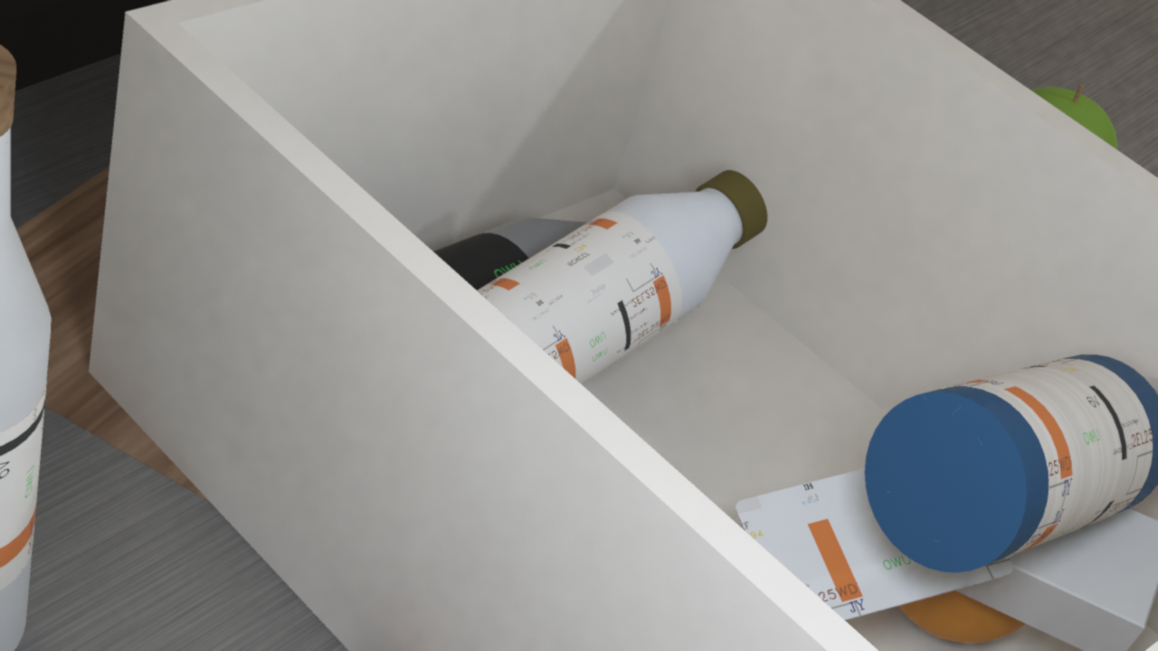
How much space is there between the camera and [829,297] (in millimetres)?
897

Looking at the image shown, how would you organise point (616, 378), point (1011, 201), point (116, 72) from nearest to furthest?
1. point (1011, 201)
2. point (616, 378)
3. point (116, 72)

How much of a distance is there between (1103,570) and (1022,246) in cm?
15.6

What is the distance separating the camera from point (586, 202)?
0.96 meters

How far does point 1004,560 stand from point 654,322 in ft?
0.54

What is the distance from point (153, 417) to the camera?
0.78m

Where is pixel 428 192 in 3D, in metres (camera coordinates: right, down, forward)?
(-0.065, -0.058, 0.867)

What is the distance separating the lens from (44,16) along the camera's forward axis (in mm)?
1269

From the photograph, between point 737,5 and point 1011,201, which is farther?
point 737,5

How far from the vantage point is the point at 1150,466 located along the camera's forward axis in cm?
68.5

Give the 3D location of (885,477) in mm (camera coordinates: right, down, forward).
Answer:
(98, 49, 645)

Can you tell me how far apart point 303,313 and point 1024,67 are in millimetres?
624

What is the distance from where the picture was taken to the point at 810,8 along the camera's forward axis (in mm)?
852

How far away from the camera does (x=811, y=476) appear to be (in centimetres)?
85.0

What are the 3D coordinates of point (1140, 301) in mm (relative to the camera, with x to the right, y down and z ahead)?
(218, -9, 780)

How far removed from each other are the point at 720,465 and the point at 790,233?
0.398 ft

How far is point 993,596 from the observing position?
0.73m

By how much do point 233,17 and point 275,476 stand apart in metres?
0.17

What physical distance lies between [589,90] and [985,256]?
197 millimetres

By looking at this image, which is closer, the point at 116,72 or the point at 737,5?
the point at 737,5

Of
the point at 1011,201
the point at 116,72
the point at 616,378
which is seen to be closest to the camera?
the point at 1011,201

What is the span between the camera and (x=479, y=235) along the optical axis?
2.736ft

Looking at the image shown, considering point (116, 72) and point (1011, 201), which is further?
point (116, 72)
